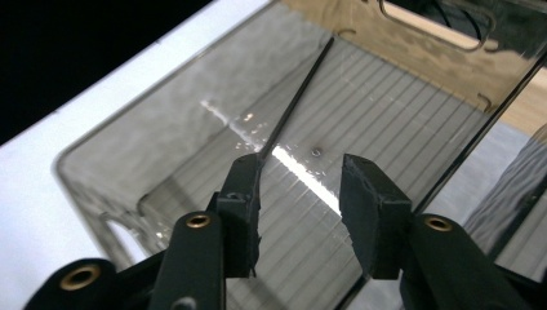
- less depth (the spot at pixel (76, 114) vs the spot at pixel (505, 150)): The spot at pixel (505, 150).
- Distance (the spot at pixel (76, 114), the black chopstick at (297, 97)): 214mm.
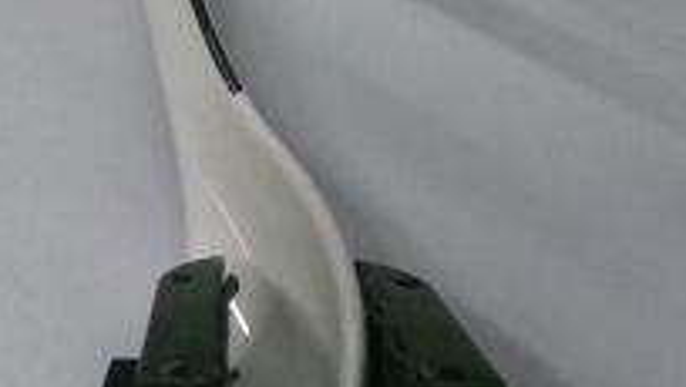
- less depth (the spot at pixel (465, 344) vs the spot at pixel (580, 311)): The spot at pixel (465, 344).
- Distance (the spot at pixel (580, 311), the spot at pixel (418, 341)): 47mm.
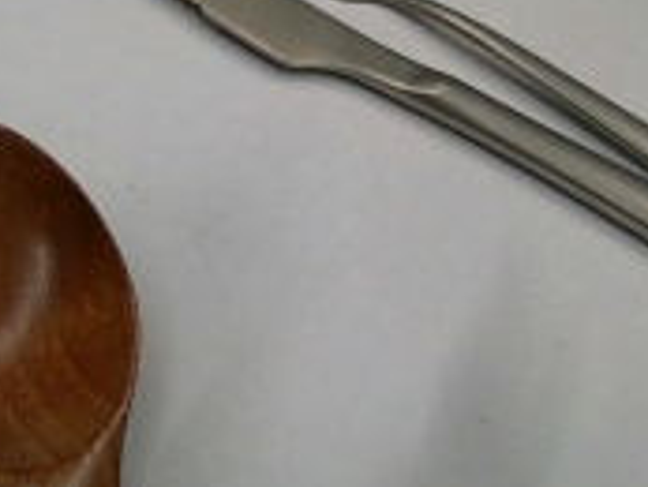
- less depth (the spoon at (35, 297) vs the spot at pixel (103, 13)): The spoon at (35, 297).
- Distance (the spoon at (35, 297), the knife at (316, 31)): 96mm.
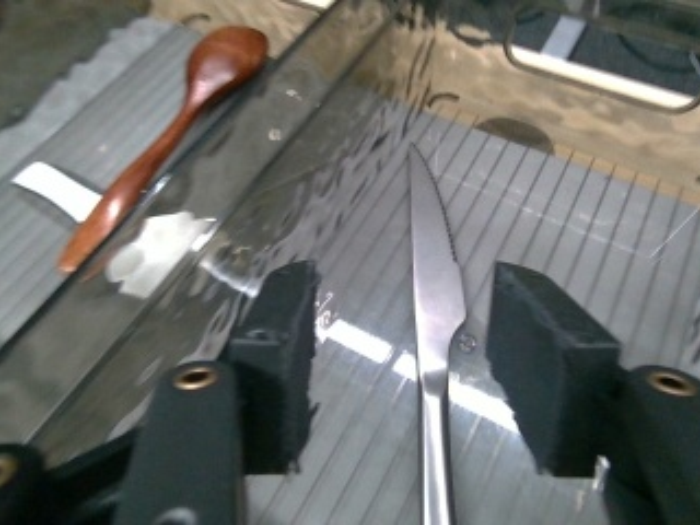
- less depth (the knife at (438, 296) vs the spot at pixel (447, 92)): The knife at (438, 296).
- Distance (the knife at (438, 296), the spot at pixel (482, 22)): 126mm.
